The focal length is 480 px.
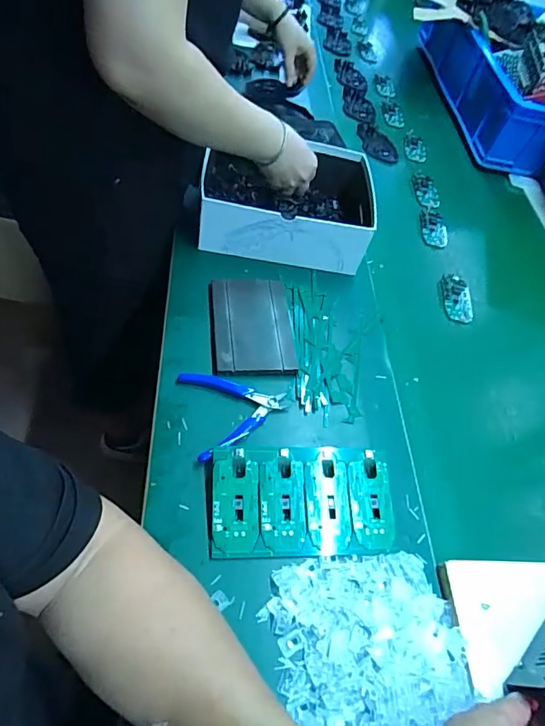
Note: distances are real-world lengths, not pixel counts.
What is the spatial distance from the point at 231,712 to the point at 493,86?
47.78 inches

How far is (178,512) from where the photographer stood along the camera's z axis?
1.551ft

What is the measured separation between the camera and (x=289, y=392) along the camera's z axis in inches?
22.34

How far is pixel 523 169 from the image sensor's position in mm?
1023

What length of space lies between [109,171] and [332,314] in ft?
1.11

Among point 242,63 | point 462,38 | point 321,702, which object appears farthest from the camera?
point 462,38

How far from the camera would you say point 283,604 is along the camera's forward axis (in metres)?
0.44

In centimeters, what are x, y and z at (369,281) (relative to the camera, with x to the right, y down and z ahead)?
(14.8, -12.4, 73.1)

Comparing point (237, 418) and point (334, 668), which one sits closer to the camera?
point (334, 668)

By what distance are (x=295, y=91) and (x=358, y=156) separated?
29.8 cm

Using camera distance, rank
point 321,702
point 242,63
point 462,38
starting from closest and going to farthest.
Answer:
point 321,702 → point 242,63 → point 462,38

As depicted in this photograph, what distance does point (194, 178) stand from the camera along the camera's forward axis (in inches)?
23.44

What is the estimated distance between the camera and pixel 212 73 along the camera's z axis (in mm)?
442

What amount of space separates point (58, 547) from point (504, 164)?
1.10m

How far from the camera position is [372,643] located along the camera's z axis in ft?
1.38

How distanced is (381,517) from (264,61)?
0.97 m

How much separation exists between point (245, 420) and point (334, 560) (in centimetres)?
17.1

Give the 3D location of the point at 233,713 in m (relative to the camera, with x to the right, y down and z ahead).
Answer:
(-0.026, 0.232, 0.316)

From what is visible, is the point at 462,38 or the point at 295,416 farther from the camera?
the point at 462,38

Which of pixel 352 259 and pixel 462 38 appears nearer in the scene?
pixel 352 259

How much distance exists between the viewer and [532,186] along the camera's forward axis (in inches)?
40.16

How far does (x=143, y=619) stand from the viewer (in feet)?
1.13

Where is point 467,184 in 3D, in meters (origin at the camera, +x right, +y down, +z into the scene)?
(0.461, -0.423, 1.131)
